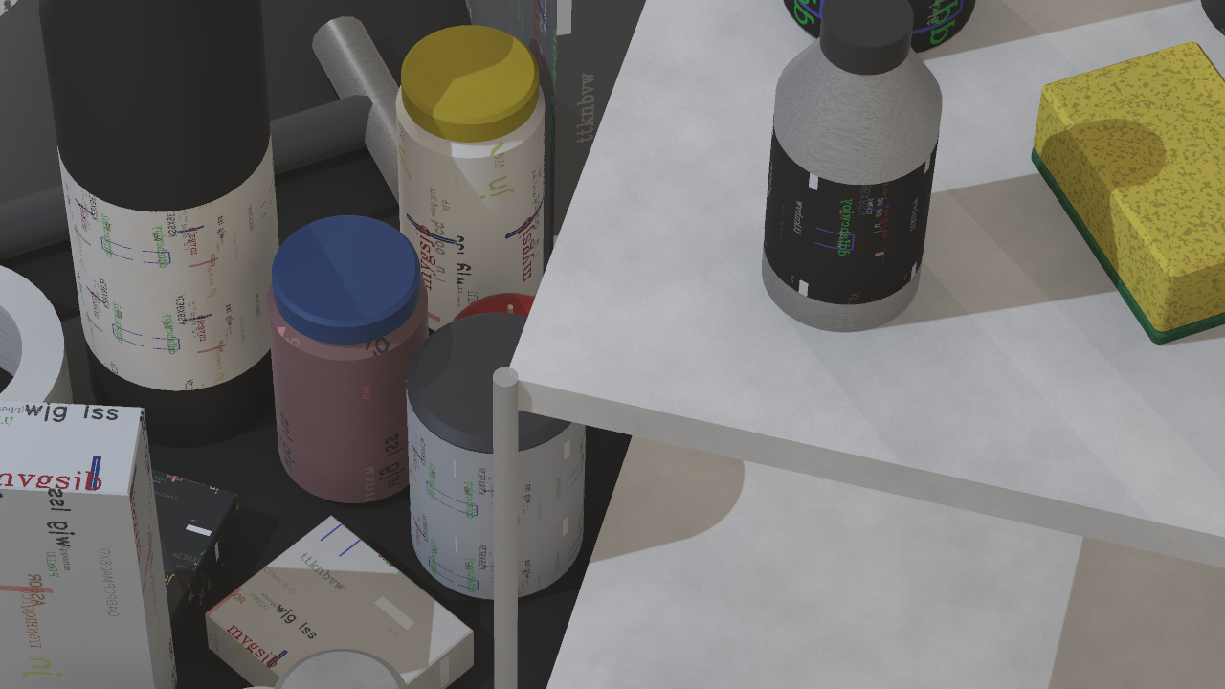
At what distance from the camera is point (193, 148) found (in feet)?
4.79

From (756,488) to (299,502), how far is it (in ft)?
0.65

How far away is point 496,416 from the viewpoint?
1.27 meters

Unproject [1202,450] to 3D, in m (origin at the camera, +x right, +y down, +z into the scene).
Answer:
(0.201, 0.036, 1.244)

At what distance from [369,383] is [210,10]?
18.2 cm

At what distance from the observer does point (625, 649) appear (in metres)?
1.52

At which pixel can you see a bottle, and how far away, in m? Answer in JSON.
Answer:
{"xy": [851, 170], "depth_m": 1.211}

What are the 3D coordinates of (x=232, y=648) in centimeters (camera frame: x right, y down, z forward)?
(-15.8, 12.6, 151.5)

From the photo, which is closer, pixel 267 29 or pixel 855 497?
pixel 855 497

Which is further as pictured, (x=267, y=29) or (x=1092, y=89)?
(x=267, y=29)

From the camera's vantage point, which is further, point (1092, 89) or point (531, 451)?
point (531, 451)

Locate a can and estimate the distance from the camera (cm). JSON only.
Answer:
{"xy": [465, 464], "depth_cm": 148.0}

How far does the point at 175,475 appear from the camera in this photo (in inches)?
62.73

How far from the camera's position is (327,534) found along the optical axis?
1.54 meters

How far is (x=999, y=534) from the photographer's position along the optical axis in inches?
61.49

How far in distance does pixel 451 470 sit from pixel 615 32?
0.661 feet

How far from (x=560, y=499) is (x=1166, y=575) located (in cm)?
26.1

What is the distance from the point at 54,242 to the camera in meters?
1.67

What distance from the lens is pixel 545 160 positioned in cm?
161.5
